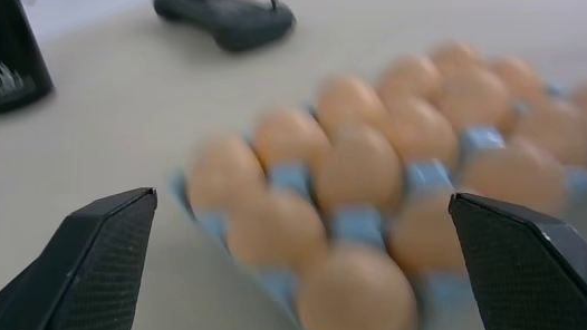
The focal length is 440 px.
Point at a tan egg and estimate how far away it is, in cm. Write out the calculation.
Location: (356, 303)
Edges: (298, 296), (414, 298)
Size in the image = √((414 - 298)² + (298 - 296)²) = 116 px
True size ≈ 4.0 cm
Distance = focal length × true size / size in the image = 440 × 4.0 / 116 = 15.2 cm
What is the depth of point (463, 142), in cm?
20.9
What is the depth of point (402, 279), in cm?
15.3
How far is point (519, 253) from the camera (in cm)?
7.5
